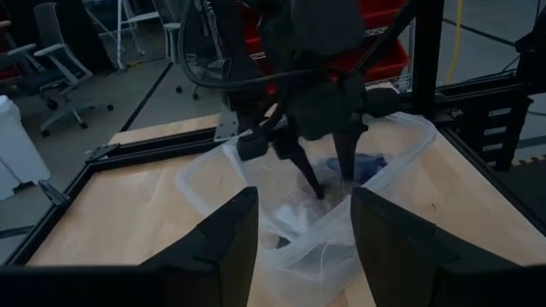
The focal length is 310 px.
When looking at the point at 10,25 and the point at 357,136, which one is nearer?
the point at 357,136

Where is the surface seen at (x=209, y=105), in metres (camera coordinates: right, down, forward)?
(-0.602, -0.453, 2.963)

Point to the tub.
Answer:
(412, 131)

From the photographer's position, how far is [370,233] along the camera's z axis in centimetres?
8.7

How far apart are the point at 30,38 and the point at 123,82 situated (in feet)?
3.448

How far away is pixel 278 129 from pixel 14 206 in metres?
2.550

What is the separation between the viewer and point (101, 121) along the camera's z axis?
10.313 ft

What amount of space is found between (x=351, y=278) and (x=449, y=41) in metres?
3.489

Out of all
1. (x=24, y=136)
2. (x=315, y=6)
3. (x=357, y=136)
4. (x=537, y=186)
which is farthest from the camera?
(x=24, y=136)

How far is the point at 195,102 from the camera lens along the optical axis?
3.067 meters

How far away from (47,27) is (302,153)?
353.3 centimetres

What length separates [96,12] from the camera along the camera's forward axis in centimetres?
459.3

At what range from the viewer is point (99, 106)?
3.488 meters

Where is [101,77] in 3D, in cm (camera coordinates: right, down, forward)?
(-247.4, -109.9, 451.8)

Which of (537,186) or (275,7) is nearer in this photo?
(275,7)

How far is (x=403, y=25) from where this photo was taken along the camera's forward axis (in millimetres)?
552

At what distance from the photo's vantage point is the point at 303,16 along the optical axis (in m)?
0.244

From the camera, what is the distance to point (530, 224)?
0.383m
